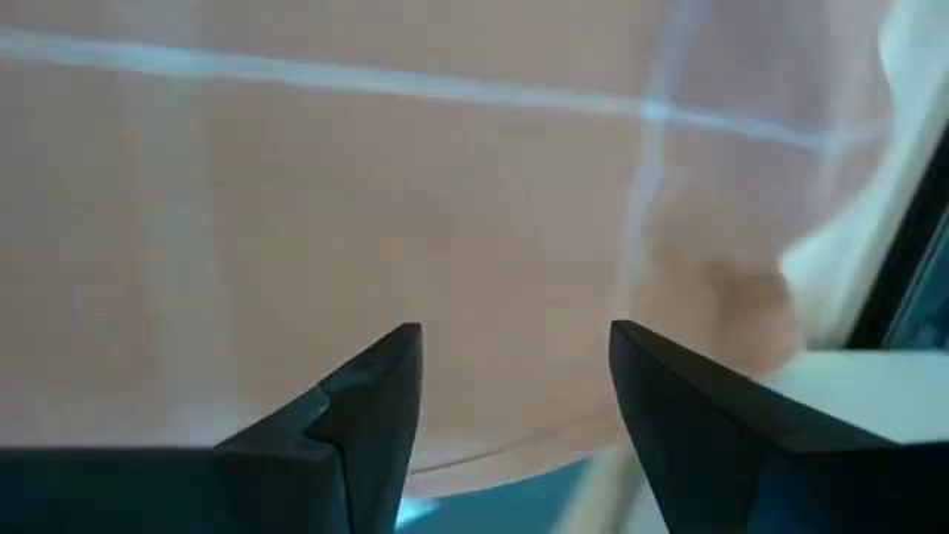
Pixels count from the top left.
**How far ahead of the fingertips, along the gripper's axis, is the gridded cloth located at (512, 171)? Reply in plain English.**
Roughly 8.6 cm ahead of the tips.

**am I lined up on the gridded cloth located at (512, 171) to within 5 cm**
yes

